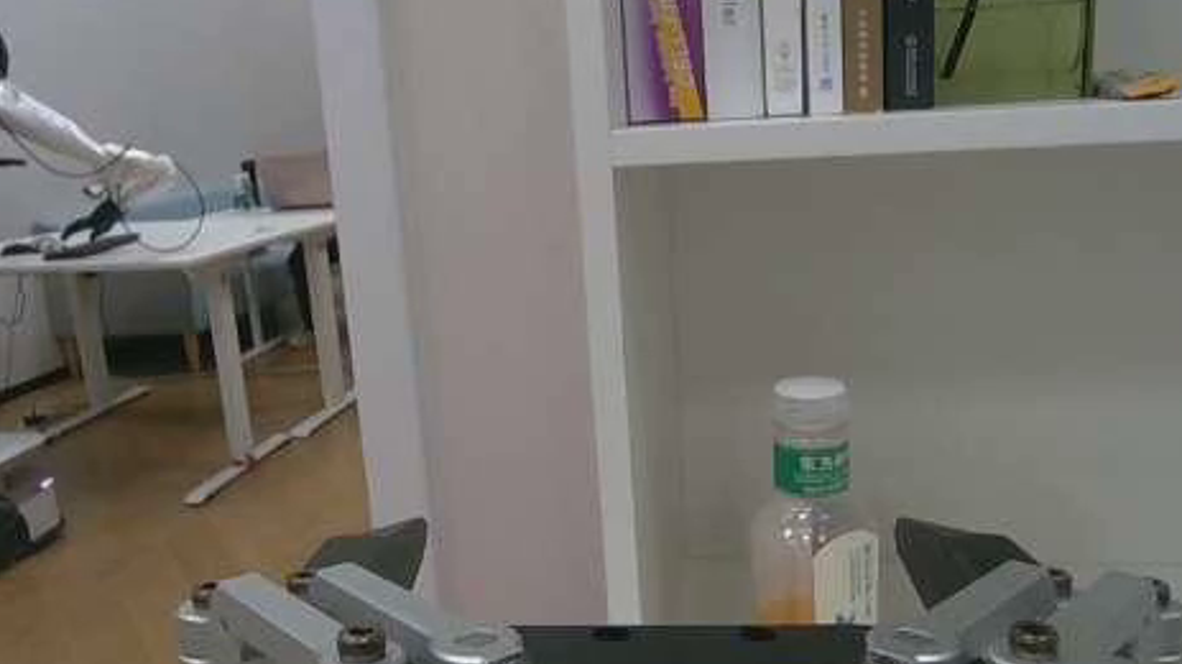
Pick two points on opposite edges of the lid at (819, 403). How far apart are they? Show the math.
Real size ≈ 3.9 cm
Opposite edges: (774, 403), (848, 403)
Apparent size = 848 − 774 = 74 px
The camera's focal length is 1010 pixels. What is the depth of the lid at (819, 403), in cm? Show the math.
Distance from the camera = focal length × real size / apparent size = 1010 × 3.9 / 74 = 53.2 cm
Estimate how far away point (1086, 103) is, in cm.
47.3
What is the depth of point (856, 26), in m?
0.517
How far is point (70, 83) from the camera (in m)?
4.321
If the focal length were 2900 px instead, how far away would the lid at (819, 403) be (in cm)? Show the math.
Distance from the camera = focal length × real size / apparent size = 2900 × 3.9 / 74 = 152.8 cm
